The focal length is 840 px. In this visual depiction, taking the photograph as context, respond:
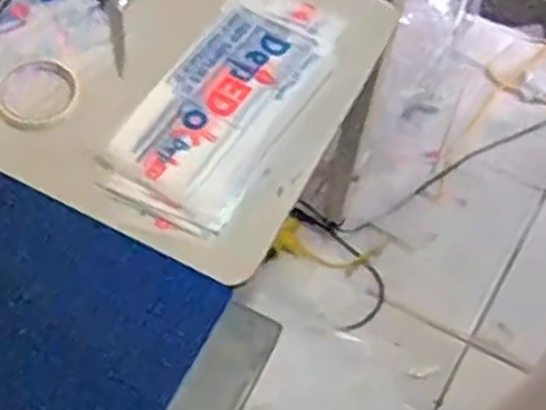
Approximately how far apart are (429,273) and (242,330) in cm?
114.0

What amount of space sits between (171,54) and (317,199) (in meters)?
0.79

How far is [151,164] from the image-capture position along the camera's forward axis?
82.4 centimetres

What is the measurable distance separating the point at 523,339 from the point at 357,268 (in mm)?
328

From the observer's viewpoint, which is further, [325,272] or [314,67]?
[325,272]

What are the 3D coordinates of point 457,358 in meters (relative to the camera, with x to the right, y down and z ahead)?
(0.341, 0.292, 1.635)

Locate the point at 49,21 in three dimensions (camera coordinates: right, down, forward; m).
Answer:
(-0.252, -0.205, 0.930)

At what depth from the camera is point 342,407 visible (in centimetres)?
151.0

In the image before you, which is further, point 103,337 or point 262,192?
point 262,192

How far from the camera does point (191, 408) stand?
1.932 feet

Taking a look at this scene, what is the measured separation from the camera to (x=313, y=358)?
1534 mm

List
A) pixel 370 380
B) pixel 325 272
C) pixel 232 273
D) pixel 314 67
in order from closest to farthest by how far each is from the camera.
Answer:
pixel 232 273 < pixel 314 67 < pixel 370 380 < pixel 325 272

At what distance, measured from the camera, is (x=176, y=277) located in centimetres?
72.0

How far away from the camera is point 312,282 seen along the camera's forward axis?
5.475 feet

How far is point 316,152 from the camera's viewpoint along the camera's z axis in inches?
34.12

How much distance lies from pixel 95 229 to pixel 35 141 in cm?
17.9

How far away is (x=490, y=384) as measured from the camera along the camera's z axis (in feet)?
5.30

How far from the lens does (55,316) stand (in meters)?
0.72

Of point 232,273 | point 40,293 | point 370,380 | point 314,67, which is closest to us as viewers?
point 40,293

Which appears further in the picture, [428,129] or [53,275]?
[428,129]

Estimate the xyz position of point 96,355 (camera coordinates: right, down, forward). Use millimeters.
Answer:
(-156, 133, 717)

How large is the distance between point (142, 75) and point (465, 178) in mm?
1010

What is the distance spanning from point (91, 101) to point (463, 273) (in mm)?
1018
